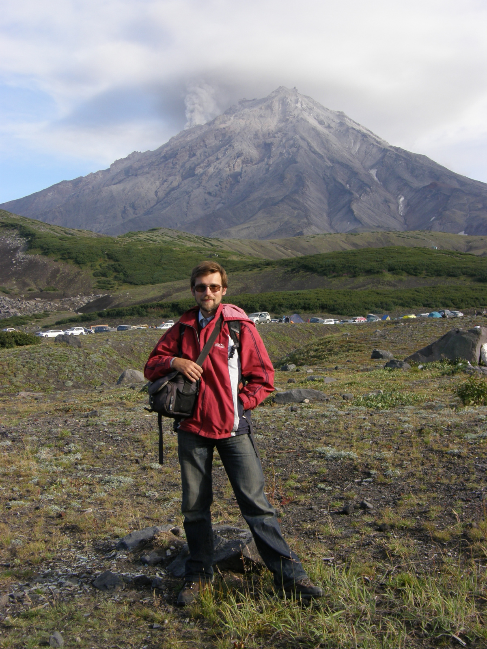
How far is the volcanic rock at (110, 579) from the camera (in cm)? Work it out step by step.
Endpoints: (91, 584), (125, 584)
Physical size ≈ 28.3 cm
Size in the image = 125 - 91 = 34 px
Focal length ≈ 470 px
Depth = focal length · physical size / size in the image = 470 · 28.3 / 34 = 391.2 cm
